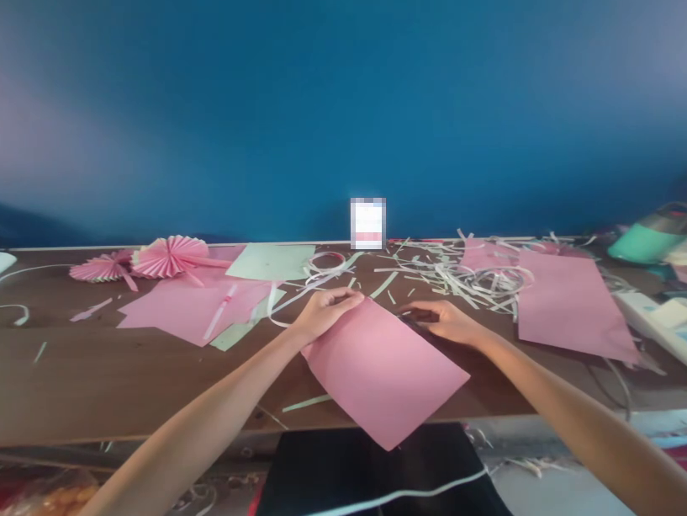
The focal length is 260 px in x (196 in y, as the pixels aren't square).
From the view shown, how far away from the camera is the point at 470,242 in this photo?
2.158 ft

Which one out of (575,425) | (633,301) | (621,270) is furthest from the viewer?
(621,270)

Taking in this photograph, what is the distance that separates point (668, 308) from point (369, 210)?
55.8 centimetres

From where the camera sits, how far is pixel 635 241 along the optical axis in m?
0.56

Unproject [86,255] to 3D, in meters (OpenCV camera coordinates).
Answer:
(-0.598, -0.008, 0.650)

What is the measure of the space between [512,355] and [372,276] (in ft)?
0.99

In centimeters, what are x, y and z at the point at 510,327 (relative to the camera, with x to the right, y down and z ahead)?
(28.3, 15.7, 42.6)

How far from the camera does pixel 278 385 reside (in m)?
0.35

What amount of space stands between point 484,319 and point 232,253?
0.57m

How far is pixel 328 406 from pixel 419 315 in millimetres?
203

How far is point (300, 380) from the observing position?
355 mm

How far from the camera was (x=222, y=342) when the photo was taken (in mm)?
422

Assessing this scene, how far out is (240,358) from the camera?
1.301 ft

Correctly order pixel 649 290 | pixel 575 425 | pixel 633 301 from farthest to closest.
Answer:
pixel 649 290 → pixel 633 301 → pixel 575 425

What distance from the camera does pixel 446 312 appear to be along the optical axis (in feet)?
1.25

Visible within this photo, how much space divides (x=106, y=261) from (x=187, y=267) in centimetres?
19.6

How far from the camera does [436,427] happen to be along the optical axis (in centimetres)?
41.5

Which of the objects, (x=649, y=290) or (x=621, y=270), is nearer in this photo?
(x=649, y=290)

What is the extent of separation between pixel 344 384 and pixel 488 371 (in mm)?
239

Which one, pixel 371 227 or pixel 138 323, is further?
pixel 371 227

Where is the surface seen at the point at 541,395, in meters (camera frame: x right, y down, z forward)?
(0.236, 0.217, 0.297)

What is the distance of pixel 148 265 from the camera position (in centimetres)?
57.3

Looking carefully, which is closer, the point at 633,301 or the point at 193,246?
the point at 633,301
